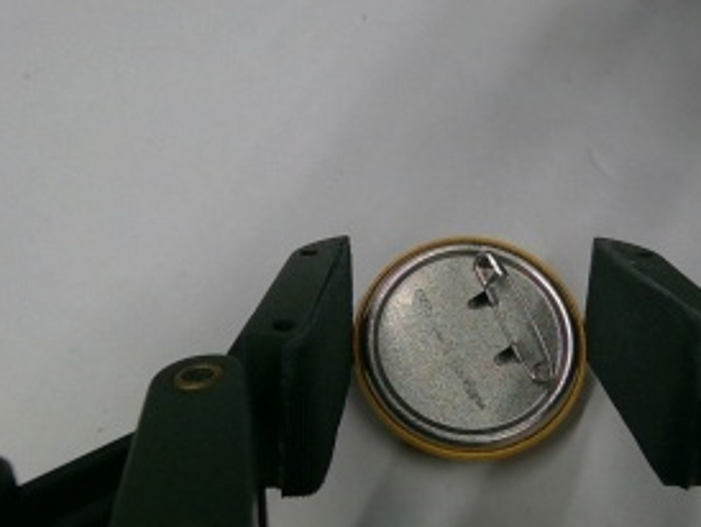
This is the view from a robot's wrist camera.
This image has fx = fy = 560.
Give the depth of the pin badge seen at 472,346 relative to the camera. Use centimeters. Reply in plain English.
The estimated depth of the pin badge seen at 472,346 from the camera is 10.5 centimeters.
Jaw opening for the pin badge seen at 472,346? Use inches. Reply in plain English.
The pin badge seen at 472,346 is roughly 1.5 inches across.
